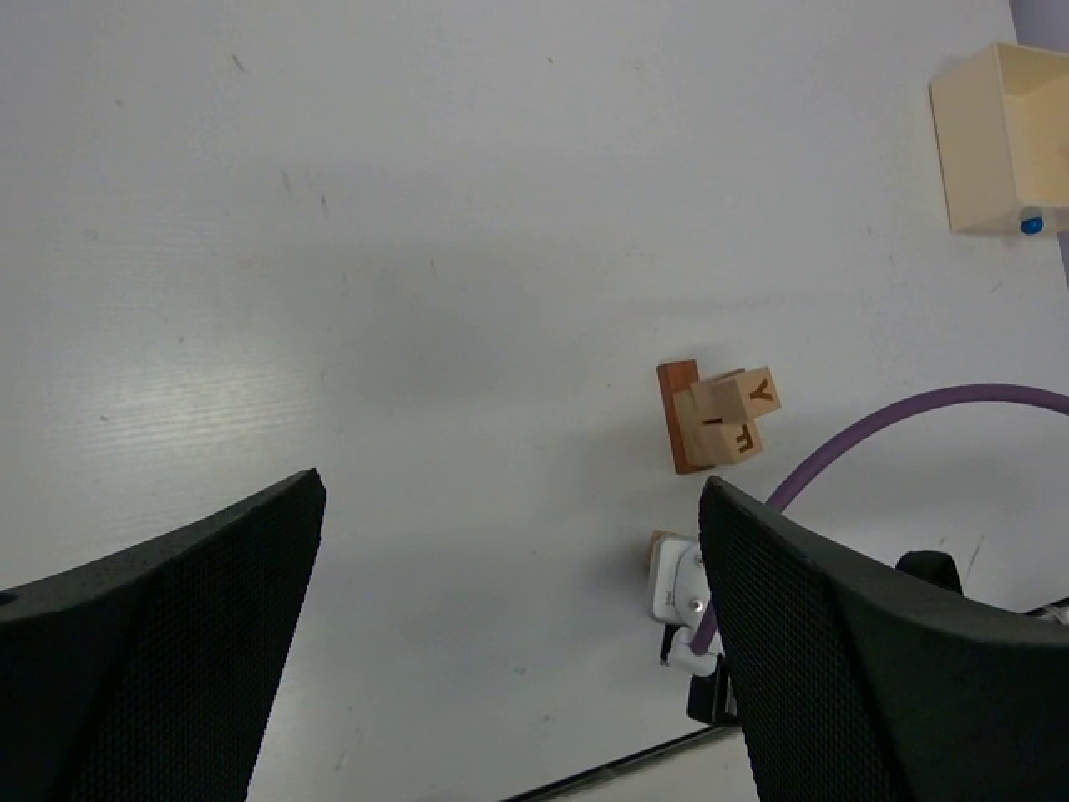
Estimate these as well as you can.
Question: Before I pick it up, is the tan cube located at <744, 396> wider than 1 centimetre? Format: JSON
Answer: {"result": true}

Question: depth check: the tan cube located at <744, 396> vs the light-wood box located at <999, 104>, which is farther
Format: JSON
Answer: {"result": "light-wood box"}

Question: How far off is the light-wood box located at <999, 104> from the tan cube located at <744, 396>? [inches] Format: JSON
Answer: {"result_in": 18.2}

